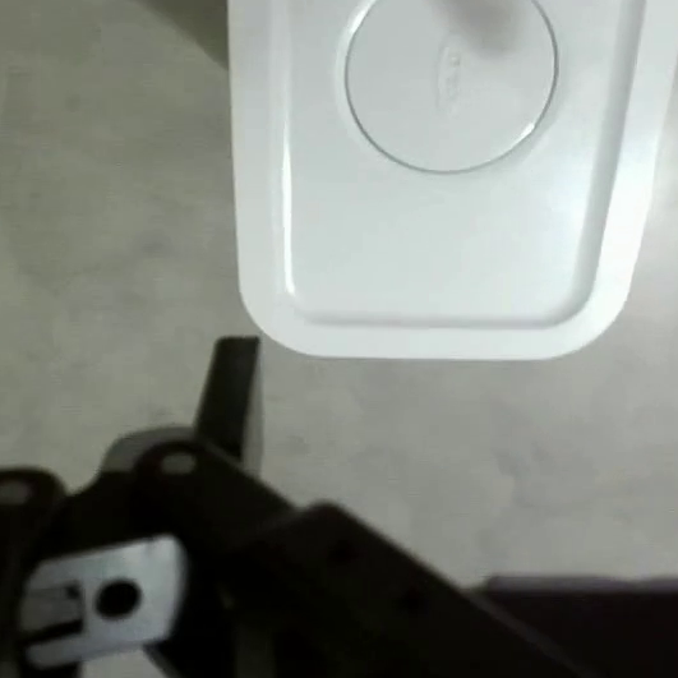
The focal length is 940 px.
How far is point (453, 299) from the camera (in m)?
0.250
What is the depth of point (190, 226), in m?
0.425
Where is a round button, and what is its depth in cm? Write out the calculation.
Location: (452, 52)
Edges: (346, 70), (556, 70)
Size in the image = 556 - 346 = 210 px
Physical size: about 5.0 cm
Depth = focal length * physical size / size in the image = 940 * 5.0 / 210 = 22.4 cm
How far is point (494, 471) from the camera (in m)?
0.490
